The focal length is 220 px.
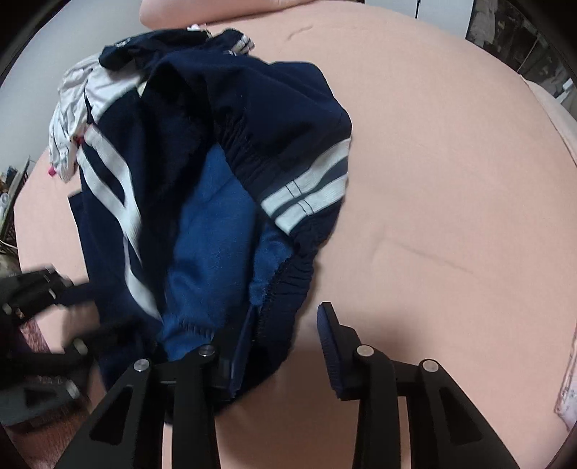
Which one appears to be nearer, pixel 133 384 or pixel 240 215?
pixel 133 384

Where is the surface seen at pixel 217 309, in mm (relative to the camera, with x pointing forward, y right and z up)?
(122, -41, -37)

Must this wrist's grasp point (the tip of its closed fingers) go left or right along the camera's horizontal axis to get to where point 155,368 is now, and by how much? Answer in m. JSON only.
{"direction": "left", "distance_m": 0.051}

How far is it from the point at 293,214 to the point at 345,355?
0.264ft

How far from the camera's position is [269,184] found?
4.96 inches

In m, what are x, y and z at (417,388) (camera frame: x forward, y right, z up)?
(0.056, 0.045, -0.050)

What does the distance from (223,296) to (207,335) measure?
0.028 meters

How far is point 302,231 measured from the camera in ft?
0.412

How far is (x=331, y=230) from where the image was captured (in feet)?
0.442

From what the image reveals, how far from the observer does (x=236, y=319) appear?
0.312 feet

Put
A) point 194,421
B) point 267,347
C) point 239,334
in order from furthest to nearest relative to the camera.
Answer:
point 267,347
point 239,334
point 194,421

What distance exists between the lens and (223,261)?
0.403ft

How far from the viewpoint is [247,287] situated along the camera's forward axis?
128 millimetres

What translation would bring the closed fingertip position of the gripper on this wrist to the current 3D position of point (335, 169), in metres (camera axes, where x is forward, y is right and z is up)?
(0.005, 0.030, 0.086)

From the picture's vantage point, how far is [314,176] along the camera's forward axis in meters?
0.130

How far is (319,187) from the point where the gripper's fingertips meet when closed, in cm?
7.4

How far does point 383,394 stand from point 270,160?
0.127 metres

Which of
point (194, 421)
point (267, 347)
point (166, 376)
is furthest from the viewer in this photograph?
point (267, 347)

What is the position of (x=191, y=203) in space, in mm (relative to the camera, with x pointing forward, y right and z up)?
(147, -70, 31)

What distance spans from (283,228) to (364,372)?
0.085 meters

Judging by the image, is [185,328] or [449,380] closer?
[449,380]

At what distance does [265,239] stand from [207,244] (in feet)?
0.118

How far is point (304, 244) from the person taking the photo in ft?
0.408

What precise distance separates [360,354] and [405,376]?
0.065 feet

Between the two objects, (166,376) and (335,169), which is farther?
(335,169)

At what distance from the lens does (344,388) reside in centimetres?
6.0
